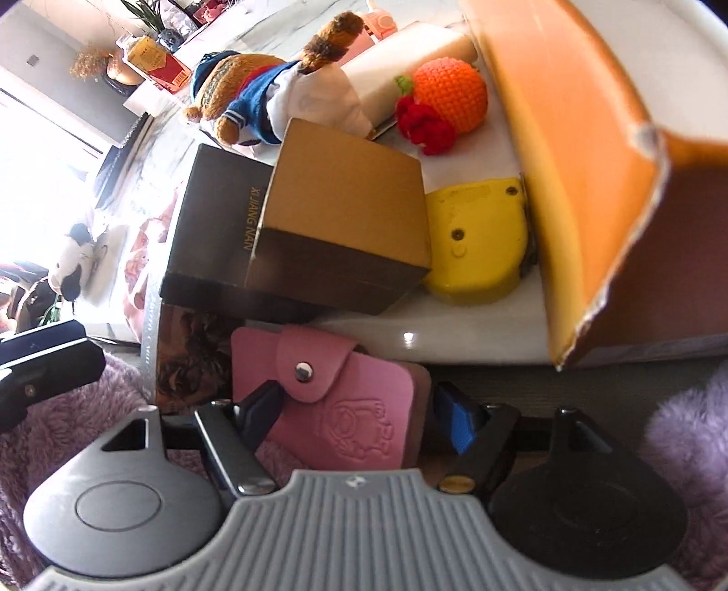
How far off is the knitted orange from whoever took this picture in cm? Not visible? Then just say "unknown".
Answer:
13.7 cm
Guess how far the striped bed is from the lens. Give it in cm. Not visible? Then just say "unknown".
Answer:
unknown
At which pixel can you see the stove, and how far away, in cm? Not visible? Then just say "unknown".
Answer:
unknown
